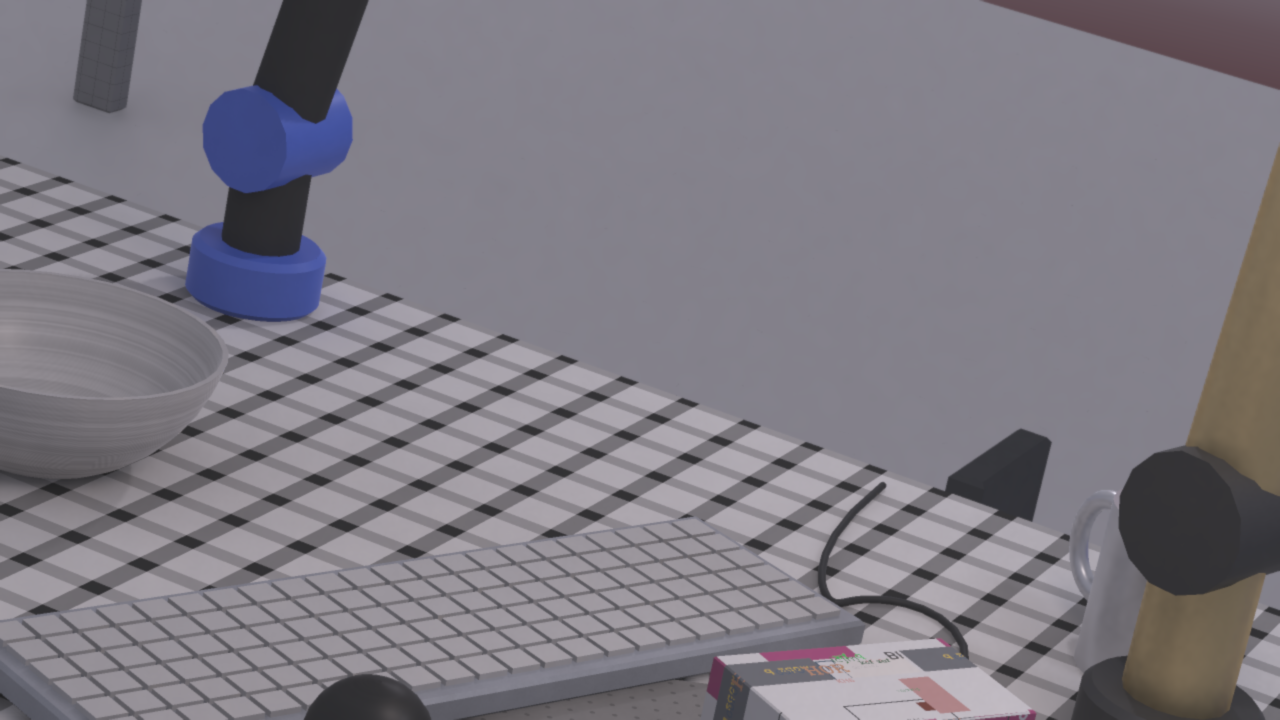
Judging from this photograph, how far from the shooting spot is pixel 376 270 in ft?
14.321

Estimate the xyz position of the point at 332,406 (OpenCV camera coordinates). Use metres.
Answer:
(-0.166, 0.025, 1.943)

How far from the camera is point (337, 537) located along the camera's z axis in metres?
1.779

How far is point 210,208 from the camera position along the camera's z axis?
4466mm

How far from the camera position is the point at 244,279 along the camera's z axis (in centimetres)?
203.2

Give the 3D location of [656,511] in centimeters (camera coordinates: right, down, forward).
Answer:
(0.9, 7.9, 189.0)

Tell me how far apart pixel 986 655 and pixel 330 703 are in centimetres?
42.7

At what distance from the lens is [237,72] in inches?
198.55

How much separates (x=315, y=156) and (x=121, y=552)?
0.383 metres

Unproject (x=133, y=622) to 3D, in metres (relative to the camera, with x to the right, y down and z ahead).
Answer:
(-0.225, 0.116, 1.602)

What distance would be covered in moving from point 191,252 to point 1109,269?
3.027 m

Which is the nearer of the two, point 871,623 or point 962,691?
point 962,691

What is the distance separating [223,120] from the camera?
202.1cm

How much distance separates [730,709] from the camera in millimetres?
1533

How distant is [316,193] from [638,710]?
118.11 inches

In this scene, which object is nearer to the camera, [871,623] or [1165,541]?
[1165,541]

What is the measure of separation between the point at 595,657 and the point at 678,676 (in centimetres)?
4.9

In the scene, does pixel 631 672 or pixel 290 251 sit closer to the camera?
pixel 631 672

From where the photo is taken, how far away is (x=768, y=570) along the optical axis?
5.883 ft

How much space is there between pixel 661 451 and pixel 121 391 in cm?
30.4

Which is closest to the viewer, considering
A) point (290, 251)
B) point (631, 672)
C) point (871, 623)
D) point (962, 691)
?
point (962, 691)

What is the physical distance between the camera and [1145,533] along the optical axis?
165.9 centimetres

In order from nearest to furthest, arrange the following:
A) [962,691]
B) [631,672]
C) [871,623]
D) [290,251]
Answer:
1. [962,691]
2. [631,672]
3. [871,623]
4. [290,251]
